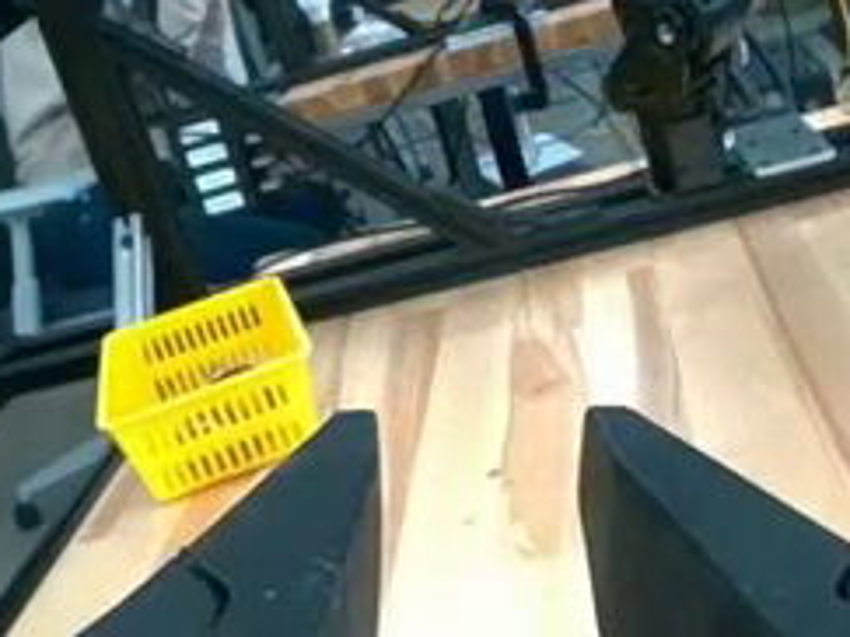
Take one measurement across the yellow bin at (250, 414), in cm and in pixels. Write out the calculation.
Physical size ~ 10.6 cm
Edge pixels: (105, 429), (305, 357)
Apparent size = sqrt((305 - 105)**2 + (429 - 357)**2) = 213 px
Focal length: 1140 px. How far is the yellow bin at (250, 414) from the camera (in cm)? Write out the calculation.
Depth = focal length * physical size / apparent size = 1140 * 10.6 / 213 = 56.7 cm
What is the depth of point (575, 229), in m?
0.748
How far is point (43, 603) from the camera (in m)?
0.528
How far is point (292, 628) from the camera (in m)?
0.065
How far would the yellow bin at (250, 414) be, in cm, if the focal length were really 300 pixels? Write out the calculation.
Depth = focal length * physical size / apparent size = 300 * 10.6 / 213 = 14.9 cm
